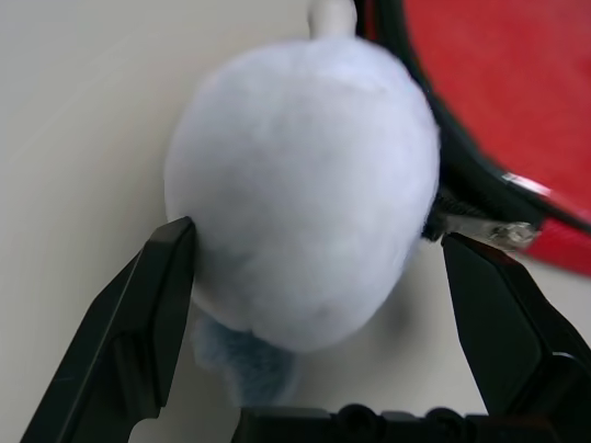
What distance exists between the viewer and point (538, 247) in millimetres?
165

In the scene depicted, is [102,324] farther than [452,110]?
No

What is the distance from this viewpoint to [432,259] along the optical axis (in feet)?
0.55

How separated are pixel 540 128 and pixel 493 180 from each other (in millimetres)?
29

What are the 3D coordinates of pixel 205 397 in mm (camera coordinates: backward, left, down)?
(-151, 31, 62)

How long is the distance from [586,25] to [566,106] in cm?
4.0

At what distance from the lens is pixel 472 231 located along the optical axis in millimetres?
170

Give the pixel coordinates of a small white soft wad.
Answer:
(304, 193)

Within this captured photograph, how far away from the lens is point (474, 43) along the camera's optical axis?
0.18 m

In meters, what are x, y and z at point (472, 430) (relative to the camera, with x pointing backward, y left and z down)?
(-0.061, -0.025, 0.029)

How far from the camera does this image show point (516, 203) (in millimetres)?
162

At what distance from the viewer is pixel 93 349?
0.07 metres

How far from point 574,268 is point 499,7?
111 millimetres

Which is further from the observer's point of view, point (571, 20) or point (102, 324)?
point (571, 20)

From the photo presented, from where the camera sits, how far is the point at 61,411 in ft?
0.20

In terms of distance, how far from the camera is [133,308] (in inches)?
3.21
